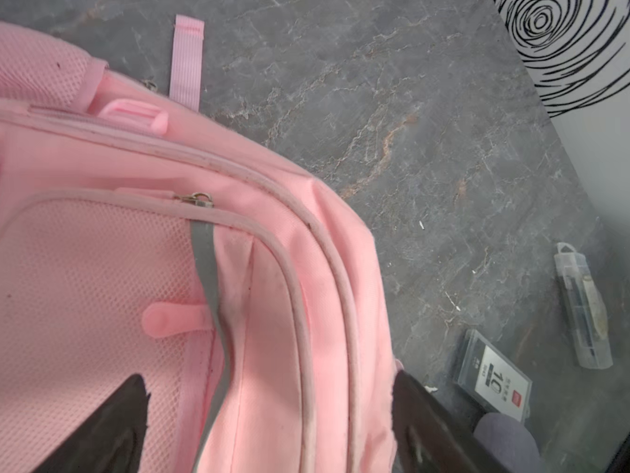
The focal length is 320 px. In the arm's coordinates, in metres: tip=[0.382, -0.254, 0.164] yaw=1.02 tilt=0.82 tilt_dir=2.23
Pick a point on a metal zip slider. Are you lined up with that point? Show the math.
Metal zip slider: pixel (195, 198)
Spot straight below the gripper: (218, 360)
Error right in the picture ~ -0.016 m
Error up in the picture ~ 0.076 m
Picture right, in the arm's axes = (cos(yaw), sin(yaw)) = (cos(1.02), sin(1.02)) = (0.523, 0.852)
Picture up, in the arm's axes = (-sin(yaw), cos(yaw)) = (-0.852, 0.523)
Move = error right * picture right + error up * picture up = -0.016 * (0.523, 0.852) + 0.076 * (-0.852, 0.523) = (-0.073, 0.026) m
Goal = tip + move = (0.382, -0.254) + (-0.073, 0.026) = (0.309, -0.228) m
Length of the move = sqrt((-0.073)**2 + 0.026**2) = 0.077 m
Lined up (within 0.02 m)? 0.077 >= 0.02, so no
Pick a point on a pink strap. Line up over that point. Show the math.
Pink strap: pixel (188, 28)
Spot straight below the gripper: (218, 360)
Error right in the picture ~ -0.021 m
Error up in the picture ~ 0.258 m
Picture right, in the arm's axes = (cos(yaw), sin(yaw)) = (cos(1.02), sin(1.02)) = (0.523, 0.852)
Picture up, in the arm's axes = (-sin(yaw), cos(yaw)) = (-0.852, 0.523)
Move = error right * picture right + error up * picture up = -0.021 * (0.523, 0.852) + 0.258 * (-0.852, 0.523) = (-0.231, 0.117) m
Goal = tip + move = (0.382, -0.254) + (-0.231, 0.117) = (0.151, -0.137) m
Length of the move = sqrt((-0.231)**2 + 0.117**2) = 0.259 m
Lined up to begin with (within 0.02 m)? 0.259 >= 0.02, so no
